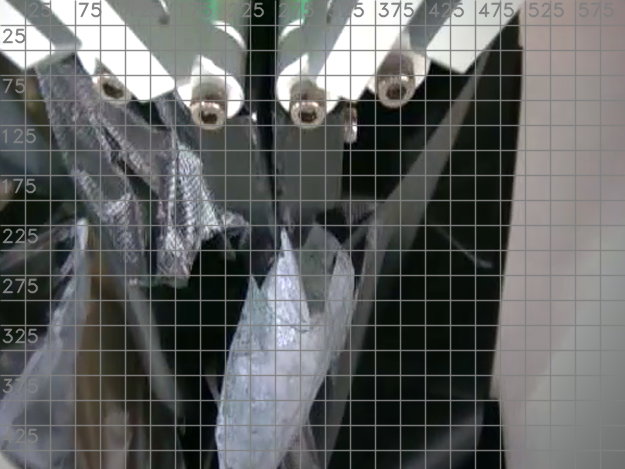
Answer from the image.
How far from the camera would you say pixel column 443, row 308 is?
10.2in
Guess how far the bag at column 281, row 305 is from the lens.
5.5in
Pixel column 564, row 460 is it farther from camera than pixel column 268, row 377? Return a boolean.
true
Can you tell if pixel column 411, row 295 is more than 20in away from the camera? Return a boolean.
false
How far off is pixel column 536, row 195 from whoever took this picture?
11.9in
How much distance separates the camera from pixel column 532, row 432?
9.6in
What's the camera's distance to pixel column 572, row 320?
10.2in
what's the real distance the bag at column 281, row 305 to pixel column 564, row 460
7.5in
